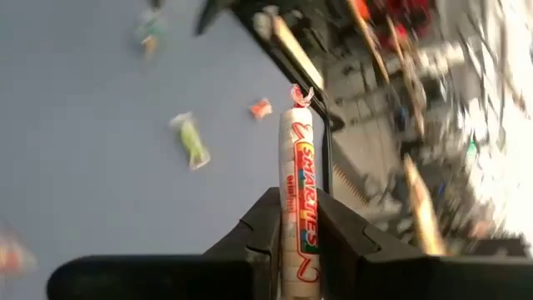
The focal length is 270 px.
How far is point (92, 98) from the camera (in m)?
0.264
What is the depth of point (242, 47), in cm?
51.7
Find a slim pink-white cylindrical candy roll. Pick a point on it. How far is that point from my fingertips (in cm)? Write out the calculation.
Where the fingertips would meet: at (294, 197), depth: about 10.9 cm
Slim pink-white cylindrical candy roll: at (301, 266), depth: about 7.6 cm
Ahead = object depth - fingertip depth = 7.6 - 10.9 = -3.3 cm
Right of the fingertips: about -0.1 cm
Down from the fingertips: about 1.4 cm
Total distance = sqrt(ahead^2 + right^2 + down^2) = sqrt((-3.3)^2 + (-0.1)^2 + 1.4^2) = 3.6 cm
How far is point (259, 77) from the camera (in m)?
0.541
